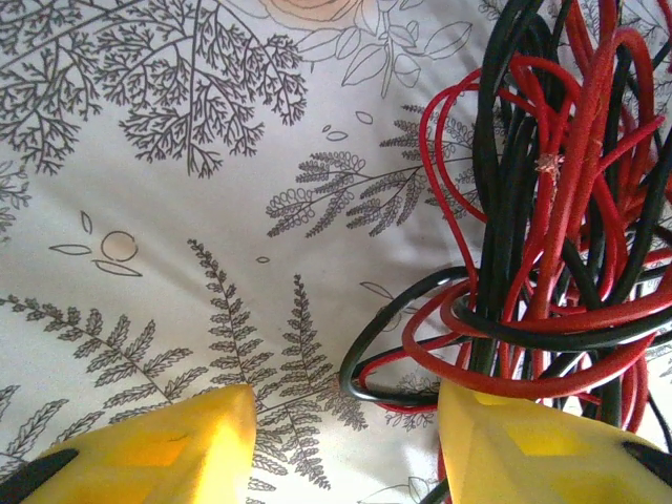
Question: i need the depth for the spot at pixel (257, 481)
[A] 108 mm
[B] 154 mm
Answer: A

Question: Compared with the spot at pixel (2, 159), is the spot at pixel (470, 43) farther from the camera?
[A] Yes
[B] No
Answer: A

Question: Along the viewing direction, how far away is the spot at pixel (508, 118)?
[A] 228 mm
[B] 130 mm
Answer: B

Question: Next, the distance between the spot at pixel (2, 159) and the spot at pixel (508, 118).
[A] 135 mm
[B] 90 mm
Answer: A

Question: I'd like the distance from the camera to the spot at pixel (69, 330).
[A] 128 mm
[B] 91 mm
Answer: B

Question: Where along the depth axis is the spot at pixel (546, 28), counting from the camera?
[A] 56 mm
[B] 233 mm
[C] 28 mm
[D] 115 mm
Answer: D

